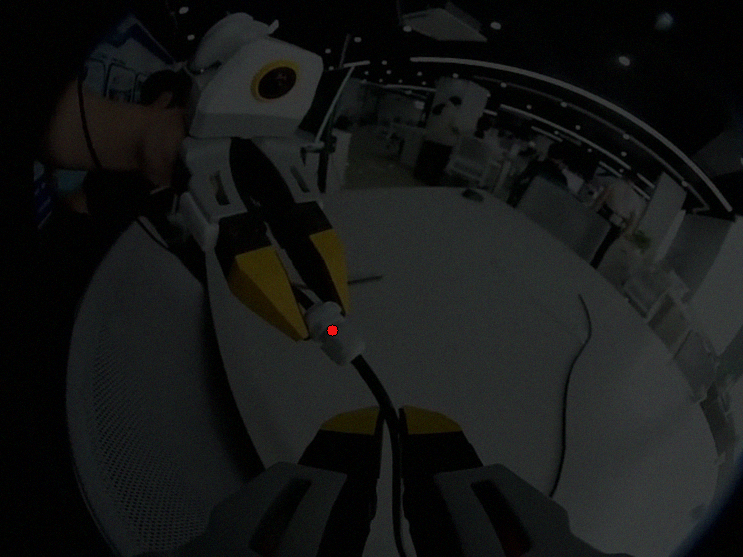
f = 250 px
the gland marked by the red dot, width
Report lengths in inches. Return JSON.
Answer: {"estimate_in": 0.7}
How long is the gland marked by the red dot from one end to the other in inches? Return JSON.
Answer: {"estimate_in": 1.3}
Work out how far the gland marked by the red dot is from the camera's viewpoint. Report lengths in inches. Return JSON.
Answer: {"estimate_in": 4.4}
